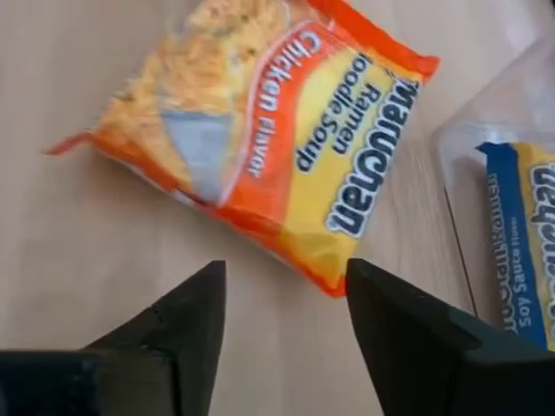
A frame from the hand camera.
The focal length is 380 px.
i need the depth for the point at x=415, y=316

7.2 cm.

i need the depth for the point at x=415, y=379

7.2 cm.

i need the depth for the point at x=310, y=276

13.3 cm.

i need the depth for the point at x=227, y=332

13.8 cm.

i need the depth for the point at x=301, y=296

15.3 cm.

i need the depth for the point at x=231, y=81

13.8 cm.

